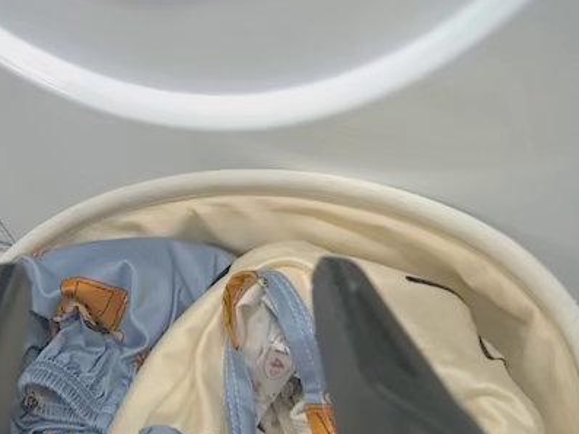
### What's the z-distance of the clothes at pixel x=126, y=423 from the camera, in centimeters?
31 centimeters

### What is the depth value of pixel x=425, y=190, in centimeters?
36 centimeters

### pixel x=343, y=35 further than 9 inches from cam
yes

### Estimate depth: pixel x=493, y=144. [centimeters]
33 centimeters

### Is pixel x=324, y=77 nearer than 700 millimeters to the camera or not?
yes

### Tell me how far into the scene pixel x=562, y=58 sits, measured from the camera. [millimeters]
282 millimeters

